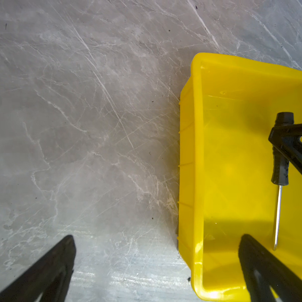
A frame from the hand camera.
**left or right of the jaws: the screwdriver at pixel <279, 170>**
right

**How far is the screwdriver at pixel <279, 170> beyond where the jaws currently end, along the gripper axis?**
98 mm

